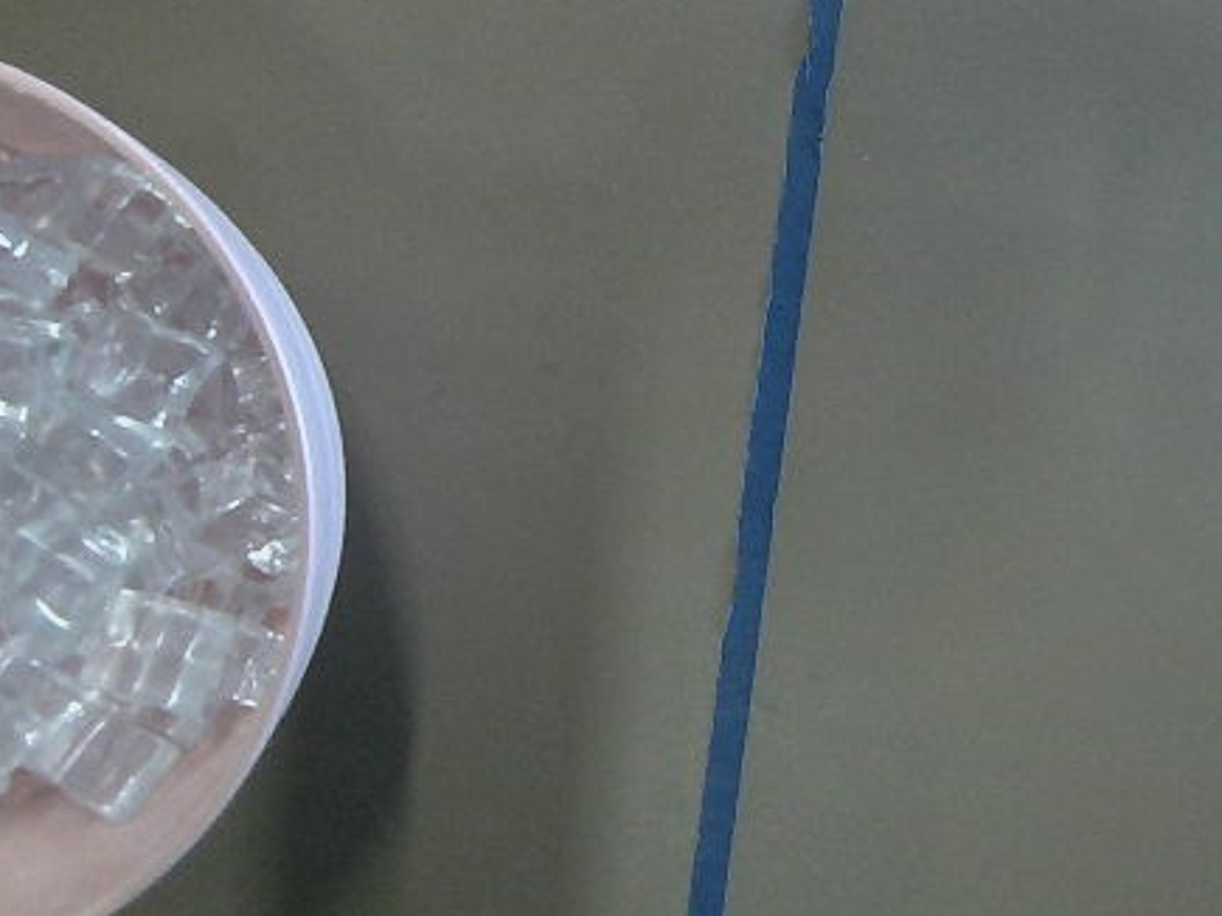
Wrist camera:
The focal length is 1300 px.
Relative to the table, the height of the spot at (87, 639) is 57 mm.
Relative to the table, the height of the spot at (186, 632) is 54 mm.
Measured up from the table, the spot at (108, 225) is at 55 mm.
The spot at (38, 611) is 59 mm above the table.
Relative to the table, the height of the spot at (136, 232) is 55 mm.
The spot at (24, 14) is 0 mm above the table.
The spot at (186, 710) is 55 mm above the table.
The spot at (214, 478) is 53 mm above the table.
